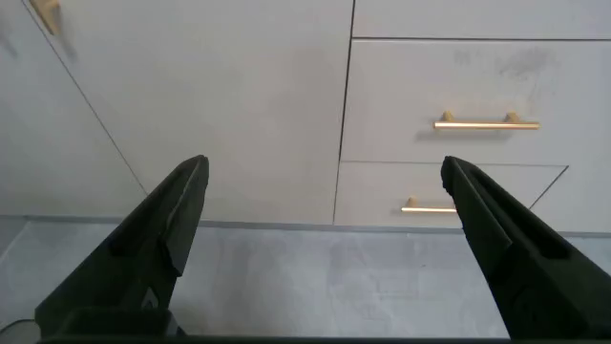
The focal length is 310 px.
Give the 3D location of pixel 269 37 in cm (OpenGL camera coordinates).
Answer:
(-4.4, 17.3, -40.5)

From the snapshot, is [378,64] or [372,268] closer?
[378,64]

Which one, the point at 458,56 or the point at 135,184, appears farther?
the point at 135,184

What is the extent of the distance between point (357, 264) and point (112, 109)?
0.561 metres

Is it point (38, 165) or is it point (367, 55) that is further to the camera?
point (38, 165)

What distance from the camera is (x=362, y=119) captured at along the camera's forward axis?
520 mm

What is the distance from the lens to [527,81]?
0.456 m

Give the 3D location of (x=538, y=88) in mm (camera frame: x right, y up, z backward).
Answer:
(352, 124, -465)

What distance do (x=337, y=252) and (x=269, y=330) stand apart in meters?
0.213

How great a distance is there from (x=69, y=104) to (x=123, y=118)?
0.268ft

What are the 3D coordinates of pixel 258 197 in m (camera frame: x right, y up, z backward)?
(-0.102, -0.058, -0.701)

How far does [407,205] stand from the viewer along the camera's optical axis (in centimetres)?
70.1

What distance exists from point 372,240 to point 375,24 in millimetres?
494

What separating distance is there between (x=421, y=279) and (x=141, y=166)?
0.639m

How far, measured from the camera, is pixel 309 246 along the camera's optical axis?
0.715 metres

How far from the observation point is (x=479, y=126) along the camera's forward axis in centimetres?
49.6

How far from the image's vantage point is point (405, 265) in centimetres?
69.6

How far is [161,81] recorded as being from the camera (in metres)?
0.473

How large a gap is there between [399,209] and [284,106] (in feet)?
1.277

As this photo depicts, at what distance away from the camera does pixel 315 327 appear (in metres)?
0.616

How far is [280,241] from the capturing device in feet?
2.371
